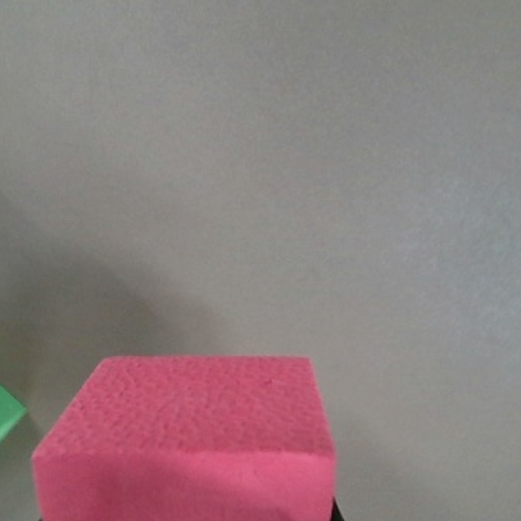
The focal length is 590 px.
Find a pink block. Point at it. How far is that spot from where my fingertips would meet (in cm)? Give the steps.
Where the fingertips would meet: at (198, 494), depth ≈ 16.4 cm
Pink block: at (184, 474), depth ≈ 11.4 cm
Forward = object depth − fingertip depth = 11.4 − 16.4 = -5.0 cm
Right of the fingertips ≈ 0.1 cm
Down from the fingertips ≈ -2.2 cm
Distance = √(forward² + right² + down²) = √((-5.0)² + 0.1² + (-2.2)²) = 5.5 cm
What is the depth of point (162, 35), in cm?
25.9
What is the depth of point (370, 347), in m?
0.266
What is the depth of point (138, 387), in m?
0.148
